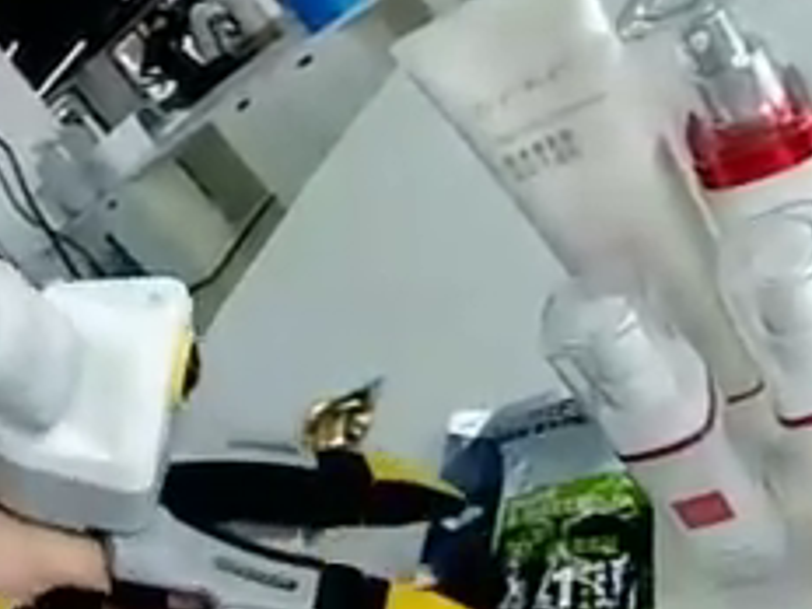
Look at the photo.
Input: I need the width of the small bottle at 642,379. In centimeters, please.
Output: 3.0
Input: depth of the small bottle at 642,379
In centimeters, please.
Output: 16.9
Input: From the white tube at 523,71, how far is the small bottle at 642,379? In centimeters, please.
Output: 8.6
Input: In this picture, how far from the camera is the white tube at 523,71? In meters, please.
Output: 0.190
